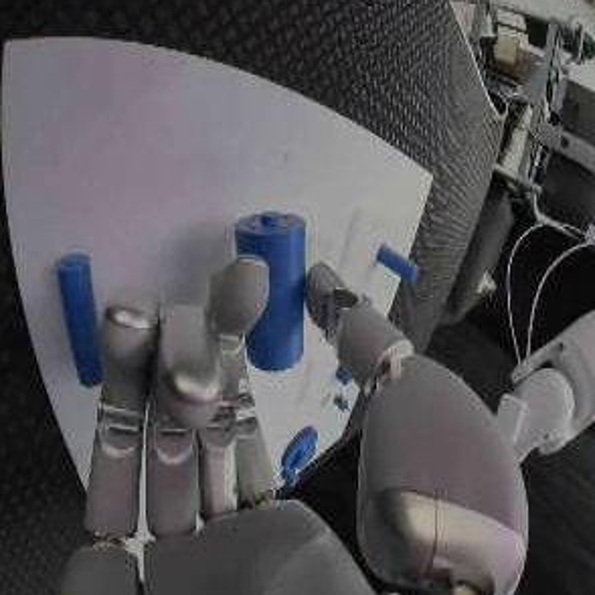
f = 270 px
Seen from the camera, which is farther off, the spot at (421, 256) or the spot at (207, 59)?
spot at (421, 256)
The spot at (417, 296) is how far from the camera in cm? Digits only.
45.1
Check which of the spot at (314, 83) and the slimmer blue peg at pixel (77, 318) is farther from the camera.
spot at (314, 83)
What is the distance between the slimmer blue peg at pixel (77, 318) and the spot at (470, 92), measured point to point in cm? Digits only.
46.8
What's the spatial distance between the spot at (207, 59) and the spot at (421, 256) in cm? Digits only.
36.2
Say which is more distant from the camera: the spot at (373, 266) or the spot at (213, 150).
spot at (373, 266)
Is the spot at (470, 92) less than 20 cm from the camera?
no
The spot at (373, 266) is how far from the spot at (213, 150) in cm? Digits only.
19.4
